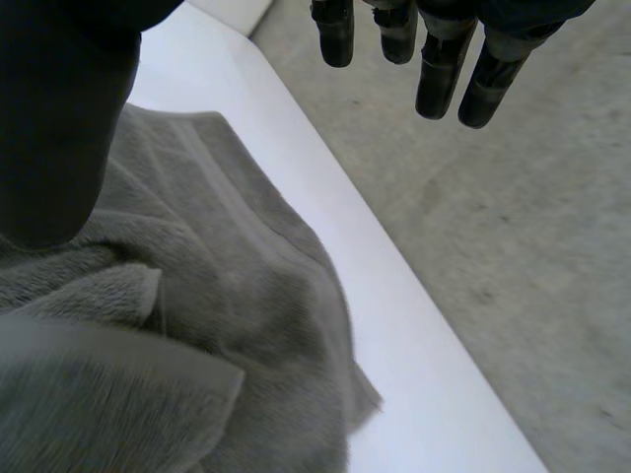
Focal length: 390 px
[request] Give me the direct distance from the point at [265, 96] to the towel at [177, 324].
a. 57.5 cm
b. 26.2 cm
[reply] a.
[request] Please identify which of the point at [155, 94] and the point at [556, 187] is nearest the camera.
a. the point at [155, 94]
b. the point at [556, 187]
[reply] a.
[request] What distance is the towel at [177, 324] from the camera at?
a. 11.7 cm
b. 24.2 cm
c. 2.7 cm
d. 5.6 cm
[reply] b.
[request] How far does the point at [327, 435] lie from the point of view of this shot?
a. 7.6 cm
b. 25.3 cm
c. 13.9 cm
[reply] b.
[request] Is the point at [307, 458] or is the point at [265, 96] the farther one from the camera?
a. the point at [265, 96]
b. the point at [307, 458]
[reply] a.
